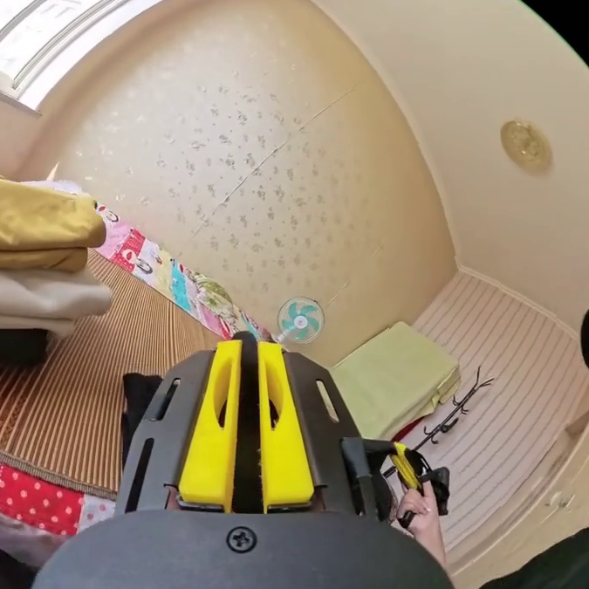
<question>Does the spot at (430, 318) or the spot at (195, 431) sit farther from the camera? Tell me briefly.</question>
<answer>The spot at (430, 318), by depth.</answer>
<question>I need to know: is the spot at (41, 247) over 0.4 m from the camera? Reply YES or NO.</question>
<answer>NO</answer>
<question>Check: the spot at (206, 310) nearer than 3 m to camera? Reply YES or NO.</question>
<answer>YES</answer>
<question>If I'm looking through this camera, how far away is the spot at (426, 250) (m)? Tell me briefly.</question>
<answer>Close to 2.72 m.</answer>
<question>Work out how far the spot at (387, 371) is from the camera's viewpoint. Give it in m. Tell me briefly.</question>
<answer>Looks like 2.49 m.</answer>
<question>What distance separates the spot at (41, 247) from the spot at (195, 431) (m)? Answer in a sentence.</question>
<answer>It's about 0.34 m.</answer>
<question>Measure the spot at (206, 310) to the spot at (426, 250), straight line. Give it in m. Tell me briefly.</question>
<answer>2.54 m</answer>
